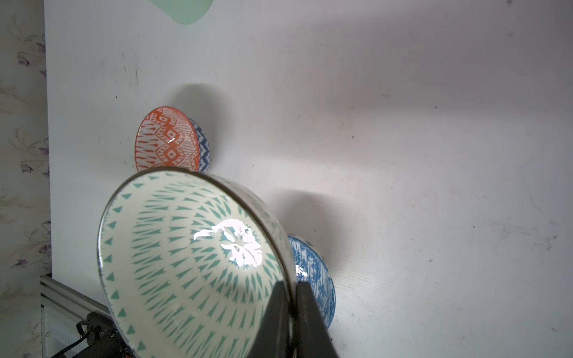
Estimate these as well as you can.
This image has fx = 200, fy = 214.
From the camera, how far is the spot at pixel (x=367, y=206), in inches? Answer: roughly 9.4 inches
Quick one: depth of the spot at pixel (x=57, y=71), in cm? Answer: roughly 43.7 centimetres
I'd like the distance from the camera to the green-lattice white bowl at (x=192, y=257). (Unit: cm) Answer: roughly 13.9 centimetres
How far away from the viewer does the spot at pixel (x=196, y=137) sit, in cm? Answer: roughly 24.7 centimetres
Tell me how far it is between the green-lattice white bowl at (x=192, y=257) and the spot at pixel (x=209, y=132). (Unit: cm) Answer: roughly 21.4 centimetres
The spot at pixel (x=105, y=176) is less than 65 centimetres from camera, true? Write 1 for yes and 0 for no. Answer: 1
